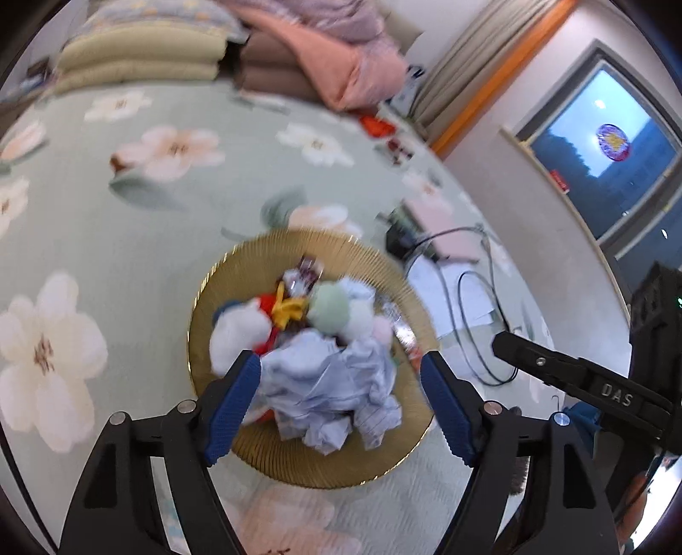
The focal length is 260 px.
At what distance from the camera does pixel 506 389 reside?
0.45 meters

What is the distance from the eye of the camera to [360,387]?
21.6 cm

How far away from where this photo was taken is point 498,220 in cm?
147.0

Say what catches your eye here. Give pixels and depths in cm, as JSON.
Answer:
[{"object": "gold tray", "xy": [205, 325], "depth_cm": 20.6}, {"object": "bed", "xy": [128, 222], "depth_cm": 26.2}]

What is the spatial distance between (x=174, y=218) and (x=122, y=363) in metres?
0.21

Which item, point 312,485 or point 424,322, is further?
point 424,322

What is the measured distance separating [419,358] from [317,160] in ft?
1.56

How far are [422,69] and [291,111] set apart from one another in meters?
1.61

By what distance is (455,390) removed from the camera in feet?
0.27

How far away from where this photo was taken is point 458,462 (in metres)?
0.31

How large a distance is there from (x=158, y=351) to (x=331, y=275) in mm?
224

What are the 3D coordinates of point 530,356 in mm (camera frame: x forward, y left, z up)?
(124, -117, -43)

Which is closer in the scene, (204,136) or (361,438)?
(361,438)

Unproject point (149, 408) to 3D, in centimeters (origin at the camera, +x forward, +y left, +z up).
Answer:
(18.4, 18.1, -11.8)

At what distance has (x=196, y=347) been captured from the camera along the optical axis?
0.19 meters

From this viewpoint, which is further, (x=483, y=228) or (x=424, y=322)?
(x=483, y=228)

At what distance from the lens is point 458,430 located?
71 millimetres

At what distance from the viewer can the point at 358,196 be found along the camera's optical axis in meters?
0.55
